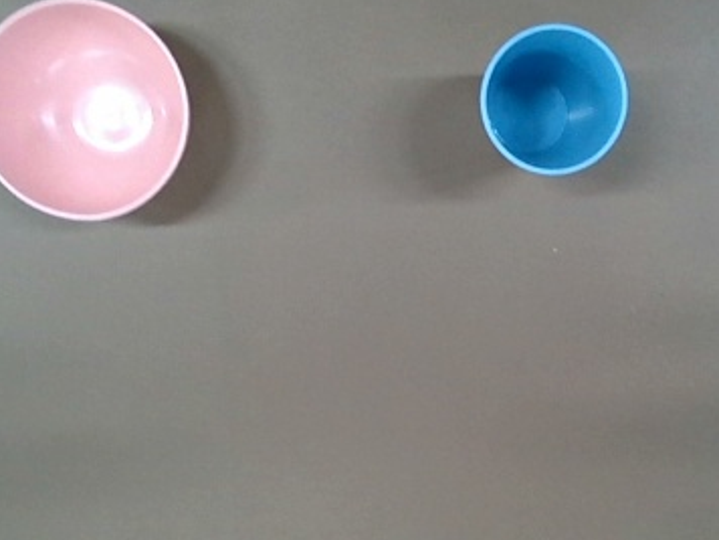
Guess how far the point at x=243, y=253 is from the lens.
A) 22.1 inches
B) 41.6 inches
A
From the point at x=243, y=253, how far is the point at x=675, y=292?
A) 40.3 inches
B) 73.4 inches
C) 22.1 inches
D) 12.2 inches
D
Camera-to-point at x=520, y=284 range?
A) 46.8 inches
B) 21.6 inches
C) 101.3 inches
B
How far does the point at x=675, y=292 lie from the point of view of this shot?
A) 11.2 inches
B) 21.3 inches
B
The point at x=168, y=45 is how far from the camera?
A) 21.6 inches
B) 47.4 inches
A
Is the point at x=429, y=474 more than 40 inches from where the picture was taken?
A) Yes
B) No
B
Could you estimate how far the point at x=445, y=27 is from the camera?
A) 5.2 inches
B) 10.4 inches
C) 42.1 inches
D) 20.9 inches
D
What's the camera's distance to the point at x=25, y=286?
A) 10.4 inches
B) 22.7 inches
B
